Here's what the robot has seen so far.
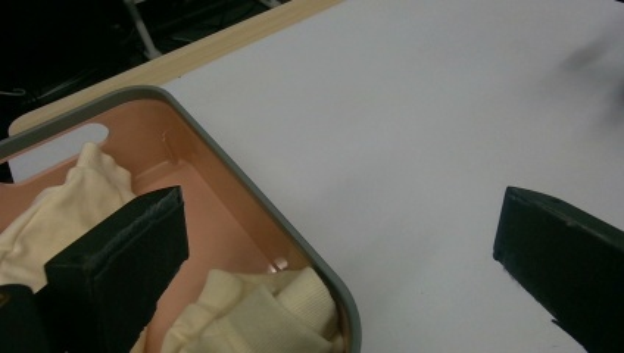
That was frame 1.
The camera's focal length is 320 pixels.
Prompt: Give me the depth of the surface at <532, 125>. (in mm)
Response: 346mm.

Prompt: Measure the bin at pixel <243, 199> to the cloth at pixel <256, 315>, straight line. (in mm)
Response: 93mm.

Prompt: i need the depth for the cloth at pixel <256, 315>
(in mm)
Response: 151mm.

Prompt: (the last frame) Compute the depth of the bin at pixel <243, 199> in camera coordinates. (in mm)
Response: 226mm.

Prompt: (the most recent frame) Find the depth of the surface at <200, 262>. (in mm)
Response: 260mm.

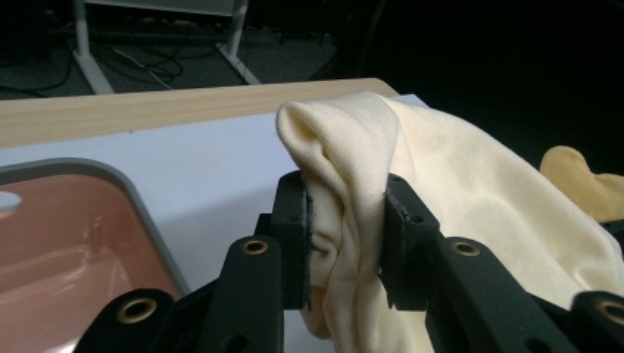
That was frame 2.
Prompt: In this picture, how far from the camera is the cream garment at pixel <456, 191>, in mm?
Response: 161mm.

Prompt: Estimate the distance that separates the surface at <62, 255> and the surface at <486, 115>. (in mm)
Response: 1127mm.

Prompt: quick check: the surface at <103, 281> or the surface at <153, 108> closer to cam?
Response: The surface at <103, 281>.

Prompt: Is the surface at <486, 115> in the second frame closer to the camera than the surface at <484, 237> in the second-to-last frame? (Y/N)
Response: N.

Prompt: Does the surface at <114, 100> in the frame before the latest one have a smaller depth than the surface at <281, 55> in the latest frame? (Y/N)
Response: Y.

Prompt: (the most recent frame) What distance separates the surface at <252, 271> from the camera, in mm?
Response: 62mm.

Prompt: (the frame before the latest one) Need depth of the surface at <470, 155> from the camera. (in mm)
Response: 325mm.

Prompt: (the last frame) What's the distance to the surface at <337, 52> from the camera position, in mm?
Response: 1646mm.

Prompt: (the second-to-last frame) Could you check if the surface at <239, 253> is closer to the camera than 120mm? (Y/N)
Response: N.

